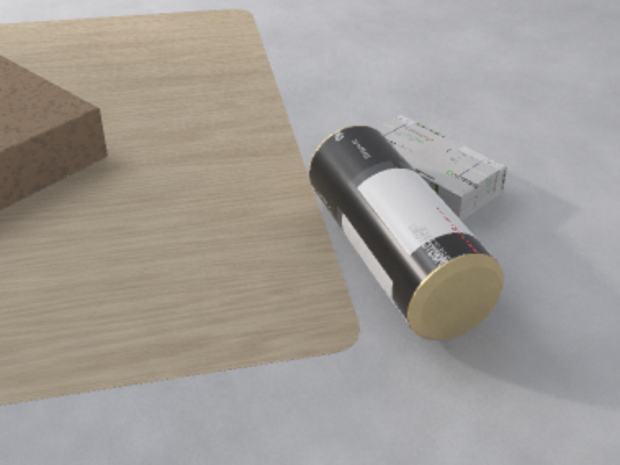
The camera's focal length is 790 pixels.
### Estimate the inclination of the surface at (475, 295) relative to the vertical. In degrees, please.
roughly 0 deg

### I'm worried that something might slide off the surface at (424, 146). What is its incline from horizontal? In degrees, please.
roughly 0 deg

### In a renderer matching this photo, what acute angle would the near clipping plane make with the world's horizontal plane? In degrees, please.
roughly 51 deg

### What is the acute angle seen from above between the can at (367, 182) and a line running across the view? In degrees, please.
roughly 68 deg

